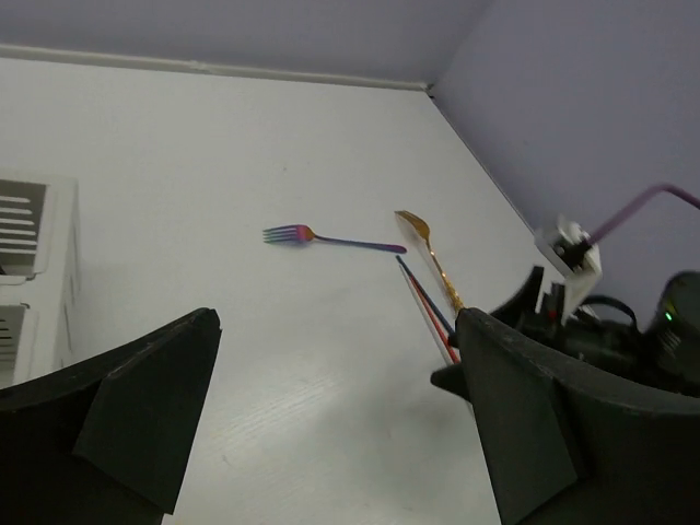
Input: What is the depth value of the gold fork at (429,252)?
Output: 0.638 meters
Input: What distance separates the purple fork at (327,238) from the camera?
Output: 0.553 meters
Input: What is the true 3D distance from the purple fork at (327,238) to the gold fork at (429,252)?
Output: 0.169 meters
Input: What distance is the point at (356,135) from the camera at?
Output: 0.716 meters
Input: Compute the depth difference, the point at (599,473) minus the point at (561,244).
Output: -0.253 meters
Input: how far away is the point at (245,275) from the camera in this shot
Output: 0.470 meters
